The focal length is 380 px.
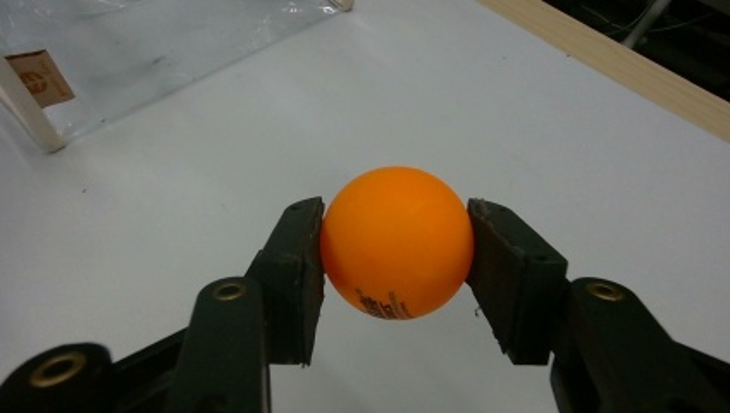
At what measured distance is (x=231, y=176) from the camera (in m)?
0.226

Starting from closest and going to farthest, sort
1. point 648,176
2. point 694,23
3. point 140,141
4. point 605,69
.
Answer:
point 140,141, point 648,176, point 605,69, point 694,23

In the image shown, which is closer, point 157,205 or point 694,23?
point 157,205

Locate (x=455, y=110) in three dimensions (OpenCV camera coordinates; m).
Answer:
(0.066, -0.069, 0.273)

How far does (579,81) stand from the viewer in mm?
304

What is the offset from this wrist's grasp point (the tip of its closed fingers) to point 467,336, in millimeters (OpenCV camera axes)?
(44, 60, 78)

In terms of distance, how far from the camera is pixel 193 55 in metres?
0.277

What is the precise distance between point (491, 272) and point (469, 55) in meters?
0.274

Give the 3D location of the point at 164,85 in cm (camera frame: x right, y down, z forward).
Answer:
(-13.9, -8.4, 25.9)

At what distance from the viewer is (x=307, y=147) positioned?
0.243m

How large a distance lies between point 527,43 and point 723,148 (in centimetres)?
16.7

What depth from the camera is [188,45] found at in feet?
0.924

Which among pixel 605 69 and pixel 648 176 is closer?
pixel 648 176

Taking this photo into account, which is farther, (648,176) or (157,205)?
(648,176)

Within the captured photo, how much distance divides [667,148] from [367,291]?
0.304 metres

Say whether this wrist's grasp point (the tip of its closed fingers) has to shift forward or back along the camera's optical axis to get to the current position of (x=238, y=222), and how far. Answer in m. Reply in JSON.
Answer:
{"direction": "forward", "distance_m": 0.098}

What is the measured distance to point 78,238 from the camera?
197 mm

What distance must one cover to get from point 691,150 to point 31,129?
43.2cm

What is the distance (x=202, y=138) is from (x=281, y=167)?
0.056m

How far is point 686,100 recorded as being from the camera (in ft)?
1.106

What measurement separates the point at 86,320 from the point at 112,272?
0.081ft

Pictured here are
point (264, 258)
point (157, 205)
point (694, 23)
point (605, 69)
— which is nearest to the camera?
point (264, 258)

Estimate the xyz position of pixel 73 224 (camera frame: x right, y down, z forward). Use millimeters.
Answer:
(-157, 10, 201)

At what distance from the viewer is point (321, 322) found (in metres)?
0.187

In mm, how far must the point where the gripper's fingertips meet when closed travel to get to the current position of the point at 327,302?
95

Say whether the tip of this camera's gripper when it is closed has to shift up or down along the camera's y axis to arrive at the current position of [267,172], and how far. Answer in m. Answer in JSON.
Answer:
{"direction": "up", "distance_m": 0.027}

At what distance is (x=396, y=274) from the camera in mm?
71
